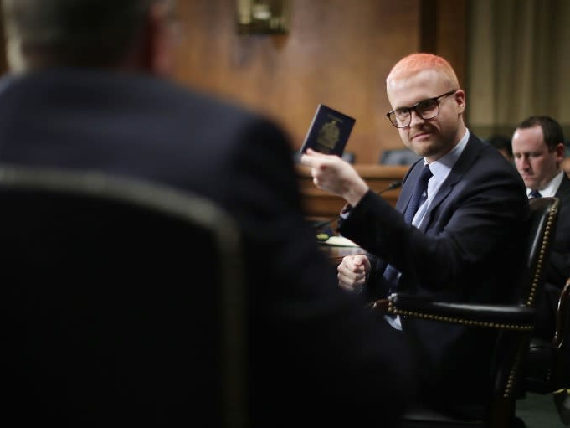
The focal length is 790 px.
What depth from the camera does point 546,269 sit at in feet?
6.53

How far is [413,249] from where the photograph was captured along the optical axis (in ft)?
6.22

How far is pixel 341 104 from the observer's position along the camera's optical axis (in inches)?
304

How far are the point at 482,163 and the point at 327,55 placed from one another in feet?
19.1

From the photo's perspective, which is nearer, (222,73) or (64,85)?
(64,85)

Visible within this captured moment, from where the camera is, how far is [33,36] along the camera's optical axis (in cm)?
76

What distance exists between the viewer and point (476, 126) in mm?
7566

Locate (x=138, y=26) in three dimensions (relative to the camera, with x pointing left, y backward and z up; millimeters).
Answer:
(141, -758, 180)

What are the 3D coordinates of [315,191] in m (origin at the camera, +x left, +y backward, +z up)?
(-0.20, -5.20, 0.15)

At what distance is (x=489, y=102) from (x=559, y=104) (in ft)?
2.12

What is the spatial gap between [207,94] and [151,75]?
6 centimetres

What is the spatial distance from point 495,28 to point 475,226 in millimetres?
6065

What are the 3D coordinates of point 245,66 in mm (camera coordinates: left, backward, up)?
(392, -7875, 1468)

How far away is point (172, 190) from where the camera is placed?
0.67 meters

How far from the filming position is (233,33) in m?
7.88

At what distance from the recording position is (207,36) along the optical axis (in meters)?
7.94

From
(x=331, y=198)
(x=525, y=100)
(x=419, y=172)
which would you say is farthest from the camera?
(x=525, y=100)

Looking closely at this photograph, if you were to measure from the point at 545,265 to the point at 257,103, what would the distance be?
6.05 meters

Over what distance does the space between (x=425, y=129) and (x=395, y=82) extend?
0.16 m

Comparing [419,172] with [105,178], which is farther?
[419,172]

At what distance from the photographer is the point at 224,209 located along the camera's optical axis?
68 centimetres

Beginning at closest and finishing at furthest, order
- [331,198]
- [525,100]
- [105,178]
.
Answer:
1. [105,178]
2. [331,198]
3. [525,100]

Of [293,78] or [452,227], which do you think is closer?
[452,227]
